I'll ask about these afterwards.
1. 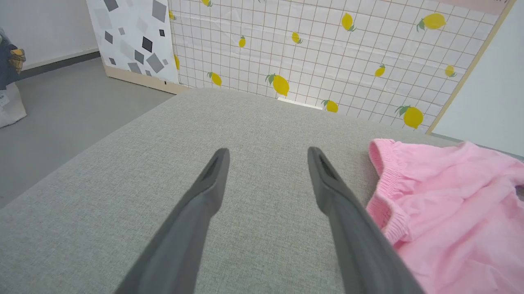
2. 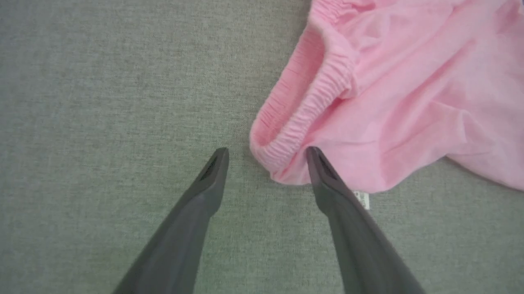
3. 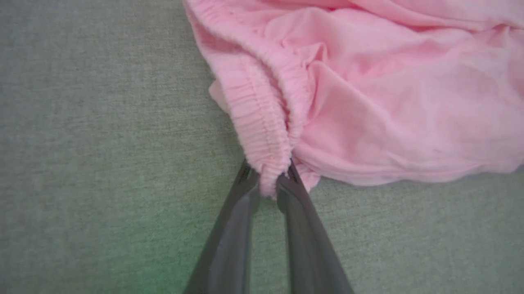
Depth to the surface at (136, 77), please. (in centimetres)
10.3
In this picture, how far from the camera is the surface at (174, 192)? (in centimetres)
9.4
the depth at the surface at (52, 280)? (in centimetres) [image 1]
15.1
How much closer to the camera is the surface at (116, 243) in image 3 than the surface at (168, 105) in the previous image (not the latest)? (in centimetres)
3.5
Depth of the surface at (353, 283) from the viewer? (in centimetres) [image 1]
5.6
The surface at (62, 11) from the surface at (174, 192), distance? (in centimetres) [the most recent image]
12.2
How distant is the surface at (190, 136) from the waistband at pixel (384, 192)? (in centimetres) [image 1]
26.9
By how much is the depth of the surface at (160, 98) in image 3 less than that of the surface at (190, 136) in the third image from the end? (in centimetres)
20.8
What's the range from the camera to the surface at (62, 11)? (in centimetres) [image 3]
10.7
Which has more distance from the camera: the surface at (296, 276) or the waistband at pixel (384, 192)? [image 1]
waistband at pixel (384, 192)
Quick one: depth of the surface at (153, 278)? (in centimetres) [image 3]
8.7
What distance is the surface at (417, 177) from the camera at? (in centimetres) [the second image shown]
12.9
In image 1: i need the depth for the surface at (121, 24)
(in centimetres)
101.4
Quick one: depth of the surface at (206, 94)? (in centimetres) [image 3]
10.6
